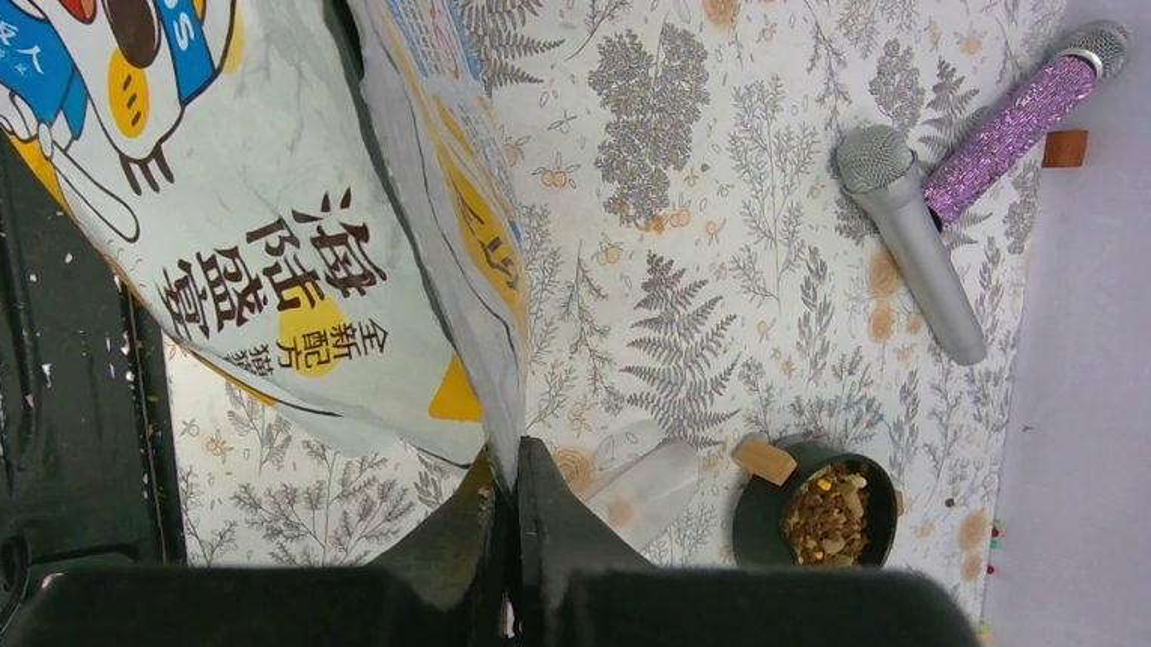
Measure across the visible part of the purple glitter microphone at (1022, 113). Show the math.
True size ~ 3.7 cm
Edges: (1010, 100), (1043, 135)
Size in pixels = sqrt((1043 - 1010)**2 + (135 - 100)**2) = 48 px
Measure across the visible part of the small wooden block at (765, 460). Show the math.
True size ~ 4.4 cm
Edges: (737, 447), (791, 473)
Size in pixels = sqrt((791 - 737)**2 + (473 - 447)**2) = 60 px
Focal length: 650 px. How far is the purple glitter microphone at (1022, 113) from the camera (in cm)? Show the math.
Depth = focal length * true size / size in pixels = 650 * 3.7 / 48 = 50.1 cm
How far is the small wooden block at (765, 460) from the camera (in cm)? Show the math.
Depth = focal length * true size / size in pixels = 650 * 4.4 / 60 = 47.7 cm
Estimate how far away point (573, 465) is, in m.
0.45
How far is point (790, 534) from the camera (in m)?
0.47
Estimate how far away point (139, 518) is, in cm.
35.3
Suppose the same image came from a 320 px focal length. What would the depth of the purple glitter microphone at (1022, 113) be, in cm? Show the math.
Depth = focal length * true size / size in pixels = 320 * 3.7 / 48 = 24.7 cm
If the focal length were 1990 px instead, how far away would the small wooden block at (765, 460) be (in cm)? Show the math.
Depth = focal length * true size / size in pixels = 1990 * 4.4 / 60 = 145.9 cm
